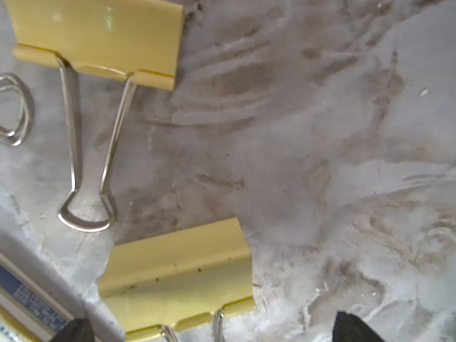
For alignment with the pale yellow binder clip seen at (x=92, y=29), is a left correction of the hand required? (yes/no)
yes
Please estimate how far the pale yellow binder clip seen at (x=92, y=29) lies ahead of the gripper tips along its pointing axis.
37 mm
